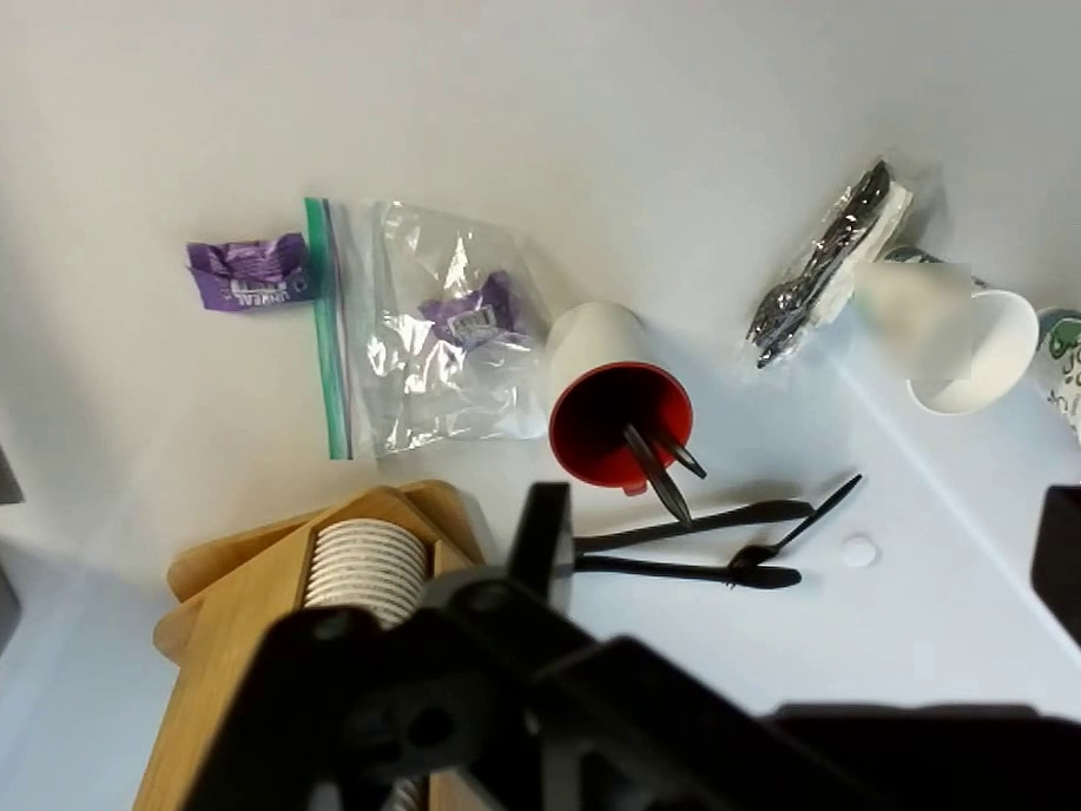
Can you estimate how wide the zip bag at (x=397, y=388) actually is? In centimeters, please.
14.5 cm
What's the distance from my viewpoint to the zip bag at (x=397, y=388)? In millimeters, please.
592 mm
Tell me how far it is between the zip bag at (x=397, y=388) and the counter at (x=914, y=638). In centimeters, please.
54.9 cm
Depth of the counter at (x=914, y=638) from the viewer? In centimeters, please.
83.9 cm
